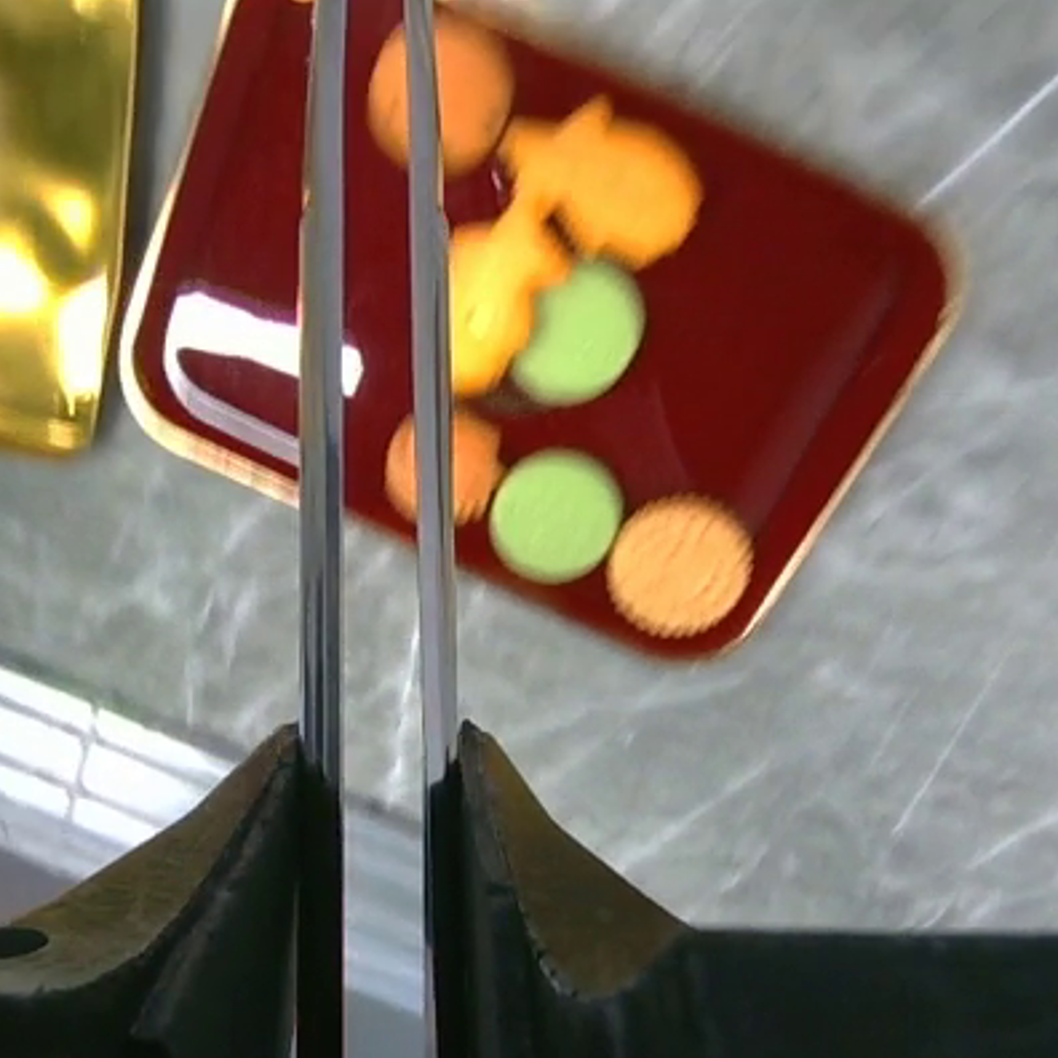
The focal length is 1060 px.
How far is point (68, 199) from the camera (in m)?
0.36
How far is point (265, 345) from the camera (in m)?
0.37
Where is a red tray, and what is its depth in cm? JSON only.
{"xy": [802, 308], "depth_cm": 33.7}
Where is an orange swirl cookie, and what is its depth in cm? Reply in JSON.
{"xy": [623, 188], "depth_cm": 31.6}
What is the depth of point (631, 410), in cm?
35.9
